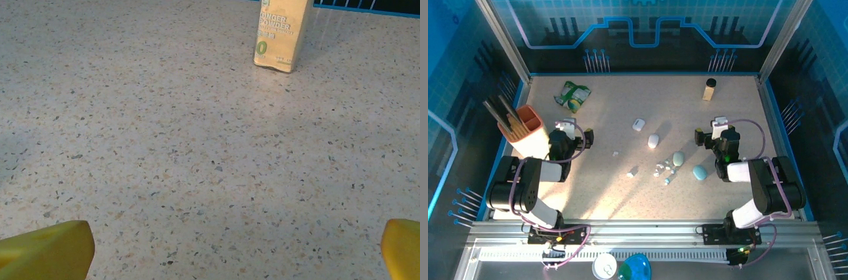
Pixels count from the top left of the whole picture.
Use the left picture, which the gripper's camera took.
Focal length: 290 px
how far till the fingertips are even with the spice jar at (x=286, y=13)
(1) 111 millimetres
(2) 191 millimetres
(2) 191 millimetres
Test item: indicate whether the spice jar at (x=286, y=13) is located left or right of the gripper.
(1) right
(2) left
(1) right
